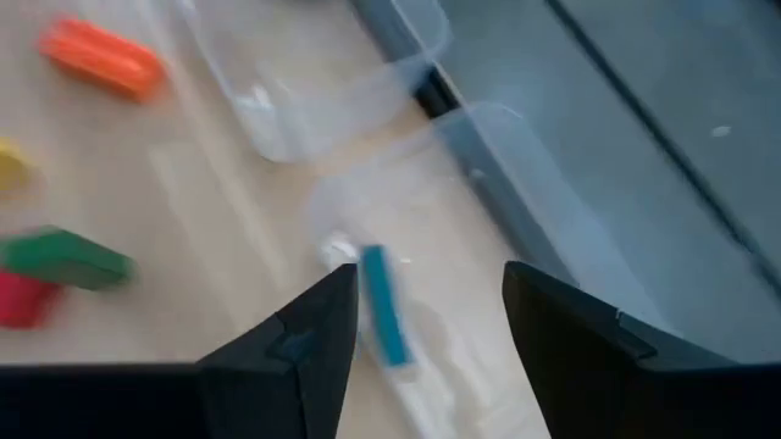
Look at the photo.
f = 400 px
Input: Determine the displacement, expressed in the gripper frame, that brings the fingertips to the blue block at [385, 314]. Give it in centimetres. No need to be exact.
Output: left 2 / down 8 / forward 11
